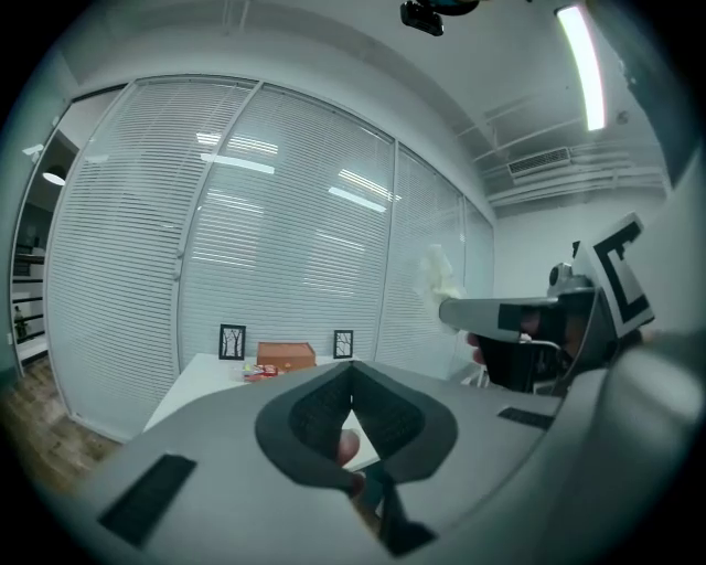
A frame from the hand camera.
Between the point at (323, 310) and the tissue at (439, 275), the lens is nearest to the tissue at (439, 275).
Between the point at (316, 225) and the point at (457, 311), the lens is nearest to the point at (457, 311).
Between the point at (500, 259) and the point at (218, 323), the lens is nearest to the point at (218, 323).
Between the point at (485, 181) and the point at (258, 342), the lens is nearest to the point at (258, 342).
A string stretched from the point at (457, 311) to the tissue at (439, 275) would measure 4.3 cm.
